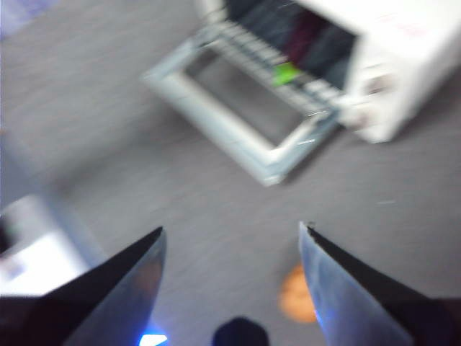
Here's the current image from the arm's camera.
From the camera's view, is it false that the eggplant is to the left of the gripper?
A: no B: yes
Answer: B
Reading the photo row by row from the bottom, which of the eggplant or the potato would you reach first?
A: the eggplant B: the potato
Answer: B
